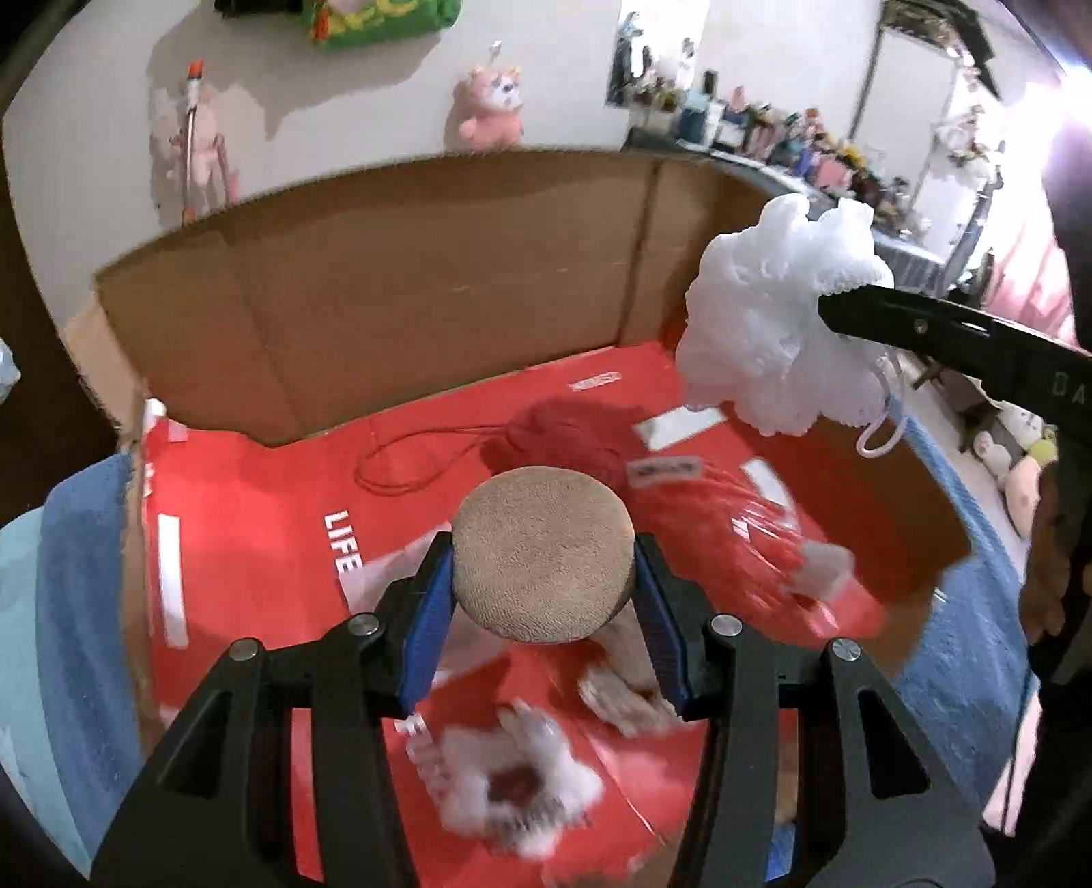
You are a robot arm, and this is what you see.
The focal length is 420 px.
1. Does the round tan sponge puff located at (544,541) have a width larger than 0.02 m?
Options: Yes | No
Yes
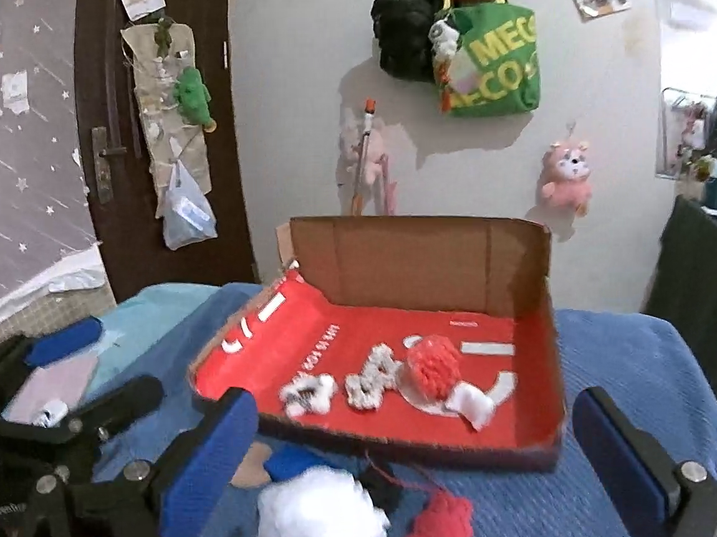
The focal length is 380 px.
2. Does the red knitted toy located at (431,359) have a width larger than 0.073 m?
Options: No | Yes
No
